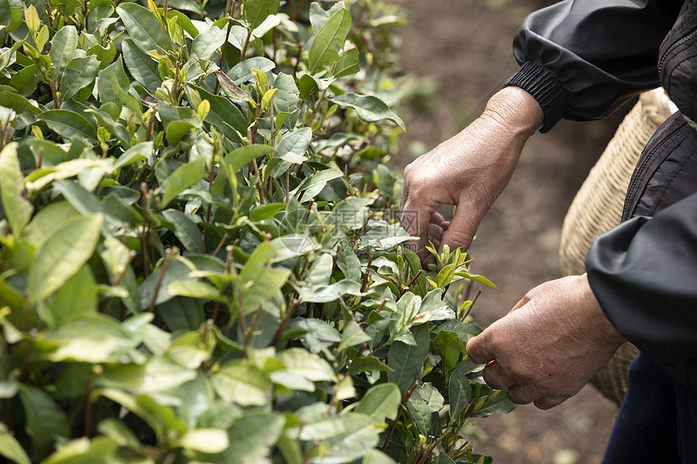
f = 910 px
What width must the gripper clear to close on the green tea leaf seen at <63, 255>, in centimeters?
About 2.6 centimeters.
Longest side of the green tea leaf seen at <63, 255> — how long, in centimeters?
6.3 centimeters or so.
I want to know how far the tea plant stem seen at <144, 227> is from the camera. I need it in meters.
It's about 0.611 meters away.
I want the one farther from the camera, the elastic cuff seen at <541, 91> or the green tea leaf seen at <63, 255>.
That would be the elastic cuff.
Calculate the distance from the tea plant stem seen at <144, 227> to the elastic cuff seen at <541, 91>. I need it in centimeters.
Best guess: 43.6 centimeters.
